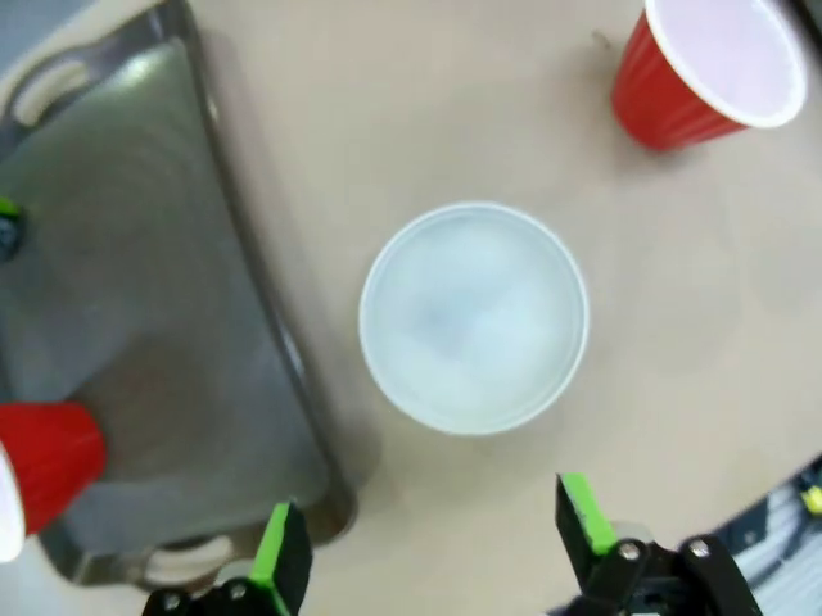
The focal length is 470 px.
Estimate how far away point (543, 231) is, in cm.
26.7
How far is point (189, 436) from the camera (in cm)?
26.6
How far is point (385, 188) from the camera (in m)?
0.27
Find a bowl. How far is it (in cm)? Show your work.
Location: (474, 320)
Edge pixels: (473, 202), (473, 435)
Span in pixels = 435 − 202 = 233 px
Real span ≈ 13.7 cm
Distance from the camera = focal length × real span ÷ span in pixels = 470 × 13.7 ÷ 233 = 27.6 cm
